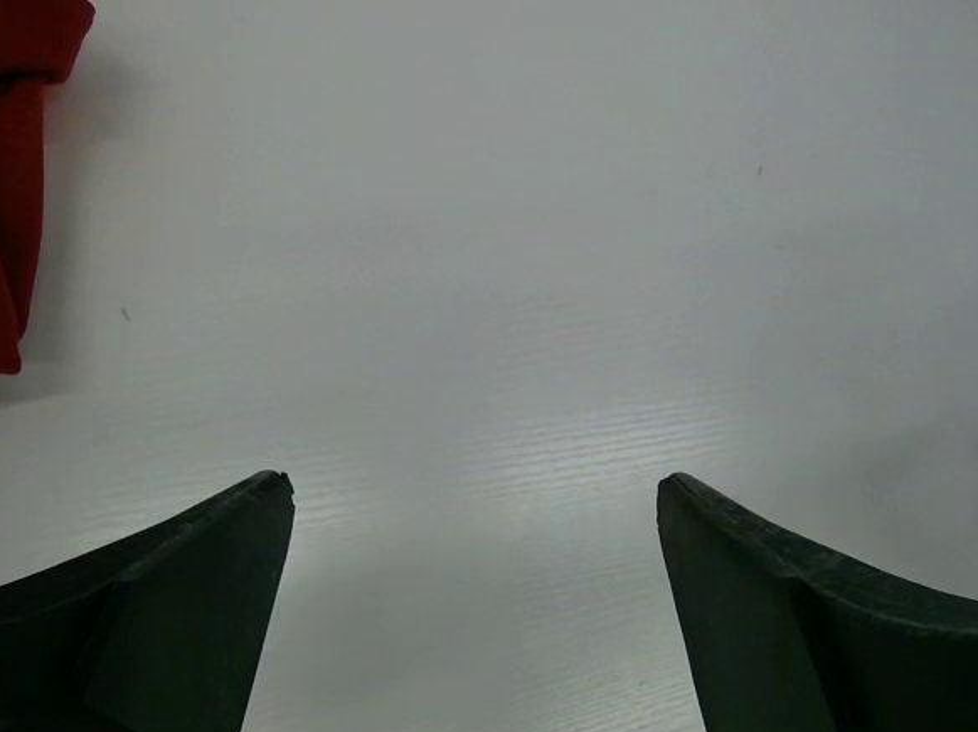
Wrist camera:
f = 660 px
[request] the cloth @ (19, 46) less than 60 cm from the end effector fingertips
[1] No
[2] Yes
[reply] 2
